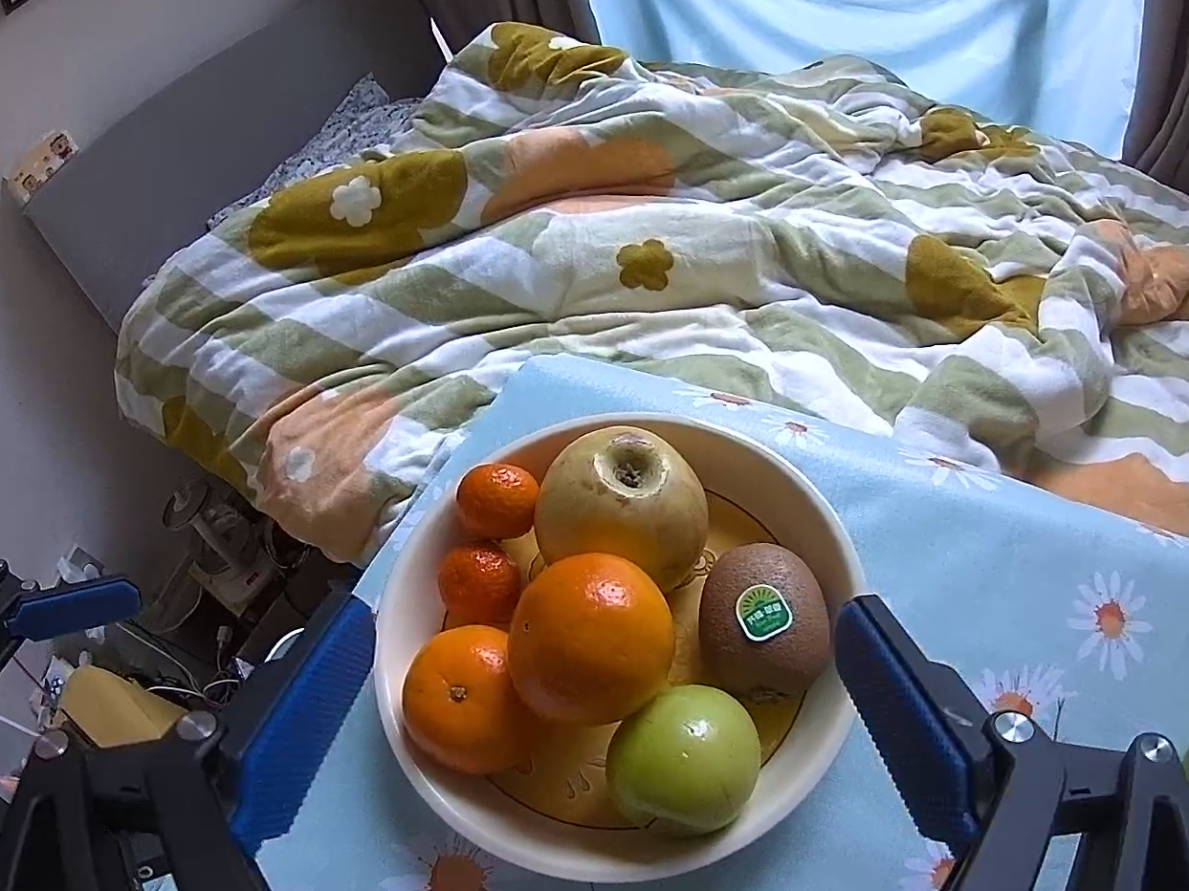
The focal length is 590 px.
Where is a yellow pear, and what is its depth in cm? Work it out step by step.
Pixel: (623, 501)
Edge pixels: (542, 483), (708, 523)
Size in pixels = sqrt((708 - 542)^2 + (523 - 483)^2) = 171 px
Real size ≈ 6.7 cm
Depth = focal length * real size / size in pixels = 590 * 6.7 / 171 = 23.1 cm
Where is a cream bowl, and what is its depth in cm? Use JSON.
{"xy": [838, 544], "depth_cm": 21.5}
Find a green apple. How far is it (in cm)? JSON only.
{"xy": [685, 759], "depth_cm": 16.0}
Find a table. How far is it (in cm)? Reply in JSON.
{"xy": [1077, 554], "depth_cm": 21.3}
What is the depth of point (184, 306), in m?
0.700
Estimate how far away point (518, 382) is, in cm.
35.3
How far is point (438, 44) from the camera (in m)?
1.244
